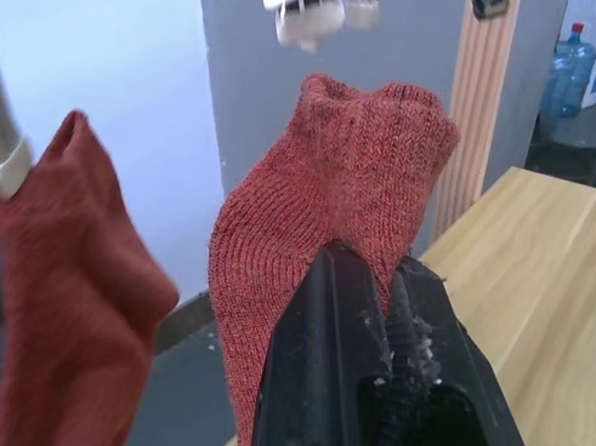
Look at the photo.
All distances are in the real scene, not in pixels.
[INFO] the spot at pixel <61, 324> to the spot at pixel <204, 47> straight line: 1.013 m
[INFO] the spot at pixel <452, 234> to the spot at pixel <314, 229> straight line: 0.352 m
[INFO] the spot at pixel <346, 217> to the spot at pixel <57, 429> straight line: 0.113 m
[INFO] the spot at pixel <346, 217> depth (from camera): 0.094 m
